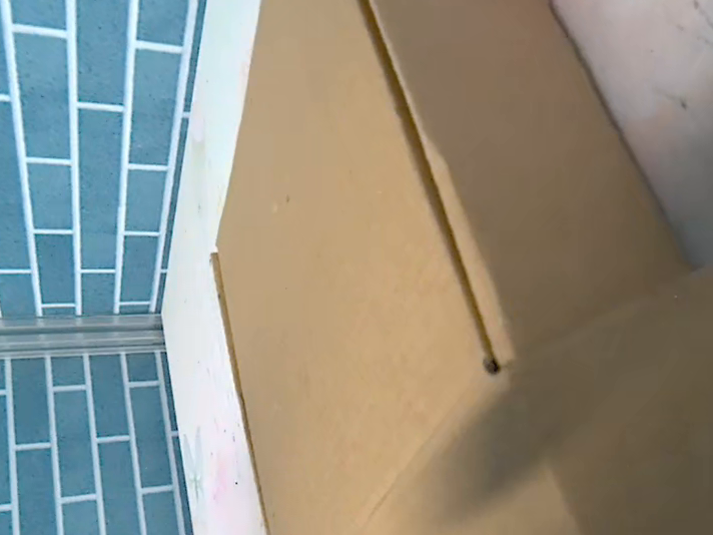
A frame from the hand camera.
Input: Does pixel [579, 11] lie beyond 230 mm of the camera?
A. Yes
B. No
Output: B. No
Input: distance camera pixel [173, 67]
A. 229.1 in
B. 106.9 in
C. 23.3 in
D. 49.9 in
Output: C. 23.3 in
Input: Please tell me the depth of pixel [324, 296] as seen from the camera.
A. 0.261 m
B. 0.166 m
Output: B. 0.166 m
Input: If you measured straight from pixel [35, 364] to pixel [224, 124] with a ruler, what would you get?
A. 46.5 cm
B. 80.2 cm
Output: A. 46.5 cm
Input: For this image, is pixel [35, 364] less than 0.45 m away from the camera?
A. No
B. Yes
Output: A. No
